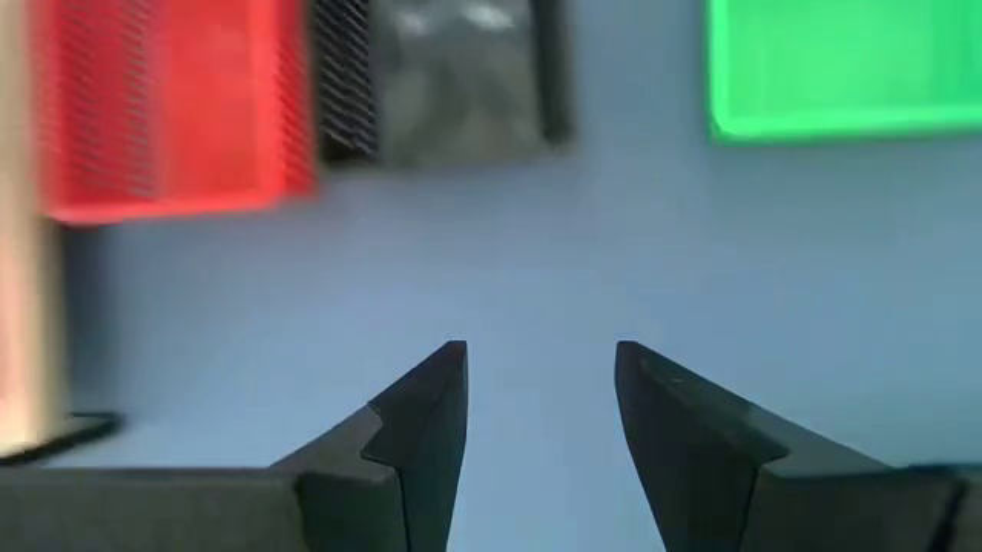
<question>What lateral and vertical jog brings the TCP onto the line toward the red basket @ 172,105?</question>
<answer>Left by 18.9 centimetres, up by 5.4 centimetres.</answer>
<question>Whether the green basket @ 833,68 is to the gripper's right. Return a boolean.</question>
<answer>True</answer>
<question>Would the gripper still be short of the green basket @ 833,68 after advancing 30 centimetres in the direction it points? Return a boolean.</question>
<answer>False</answer>
